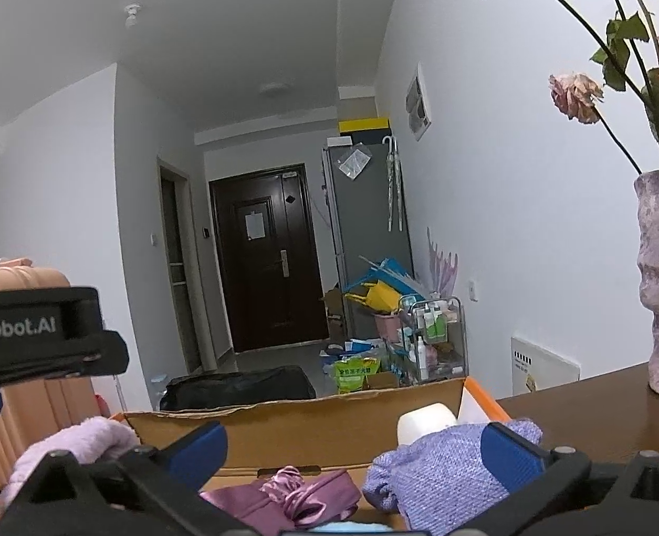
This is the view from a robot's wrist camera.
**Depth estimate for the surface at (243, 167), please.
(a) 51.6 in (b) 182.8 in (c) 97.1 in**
b

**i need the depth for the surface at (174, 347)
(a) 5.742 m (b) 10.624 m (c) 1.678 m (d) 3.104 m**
d

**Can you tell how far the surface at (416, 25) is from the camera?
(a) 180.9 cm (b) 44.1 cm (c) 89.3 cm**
a

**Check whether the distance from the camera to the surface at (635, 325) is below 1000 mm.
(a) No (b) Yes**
b

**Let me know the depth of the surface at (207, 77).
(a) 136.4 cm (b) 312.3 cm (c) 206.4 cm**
b

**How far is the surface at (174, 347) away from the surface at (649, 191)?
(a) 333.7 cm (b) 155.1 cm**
a

